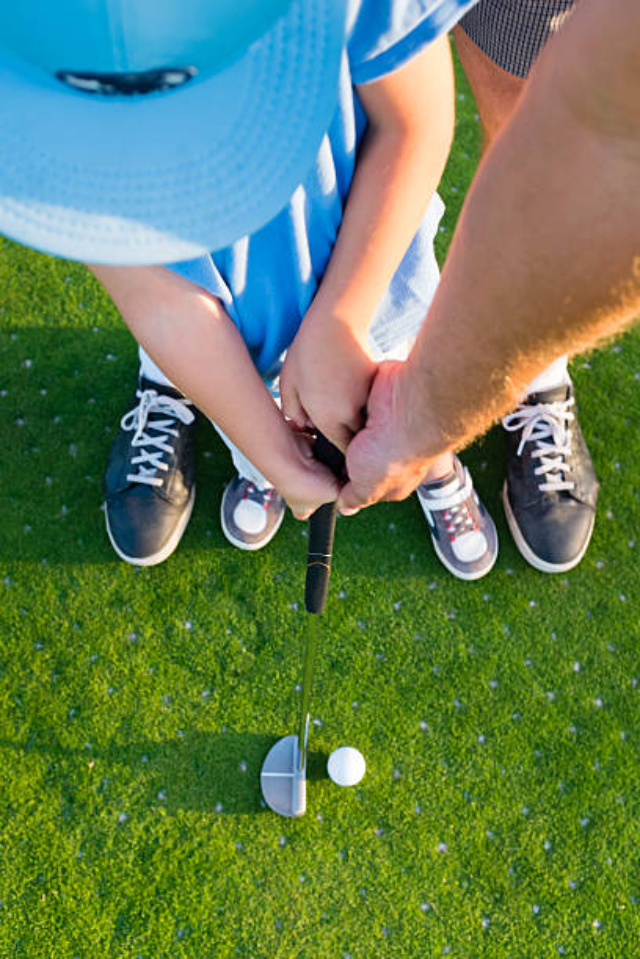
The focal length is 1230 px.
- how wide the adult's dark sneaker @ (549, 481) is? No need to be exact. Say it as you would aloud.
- ten centimetres
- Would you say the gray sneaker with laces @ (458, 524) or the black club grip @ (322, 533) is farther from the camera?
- the gray sneaker with laces
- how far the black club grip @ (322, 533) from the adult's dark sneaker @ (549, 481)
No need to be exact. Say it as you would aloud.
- thirty-six centimetres
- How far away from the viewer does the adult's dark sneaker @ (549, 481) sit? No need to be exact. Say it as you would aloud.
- one hundred thirty-three centimetres
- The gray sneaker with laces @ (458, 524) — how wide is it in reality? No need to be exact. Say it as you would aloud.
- six centimetres
